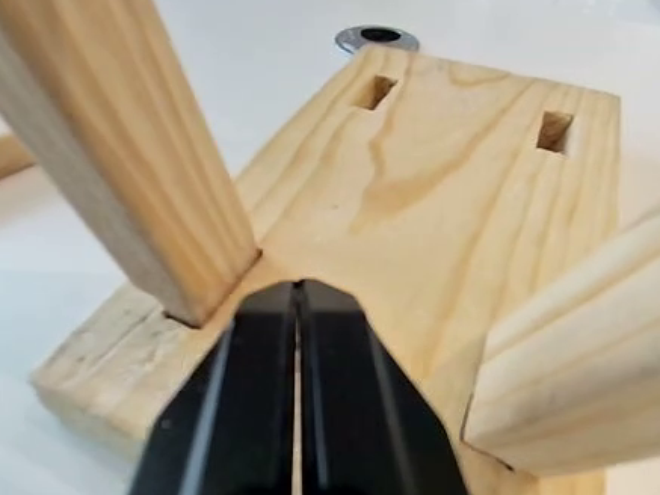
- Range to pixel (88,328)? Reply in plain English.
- About 0.119 meters.
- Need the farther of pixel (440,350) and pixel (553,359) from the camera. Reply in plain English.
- The more distant is pixel (440,350).
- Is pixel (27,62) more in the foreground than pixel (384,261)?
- yes
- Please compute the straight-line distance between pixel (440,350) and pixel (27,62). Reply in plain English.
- That's roughly 0.106 meters.
